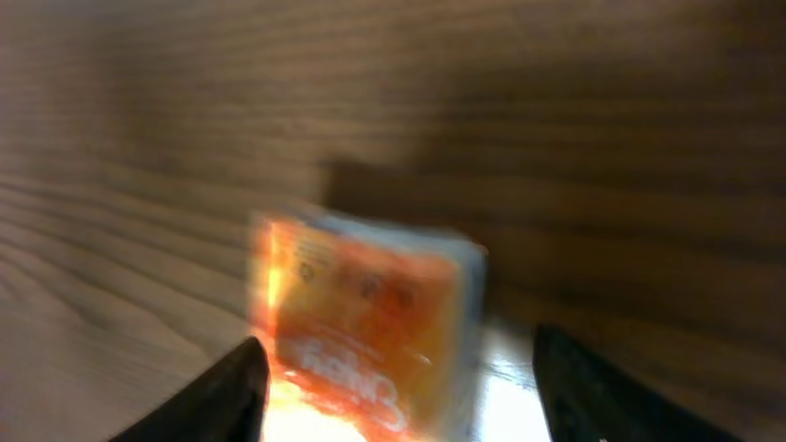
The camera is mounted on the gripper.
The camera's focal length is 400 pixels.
left-right and up-down from the gripper axis to the packet located at column 370, row 321	Left by 4 millimeters, then up by 15 millimeters
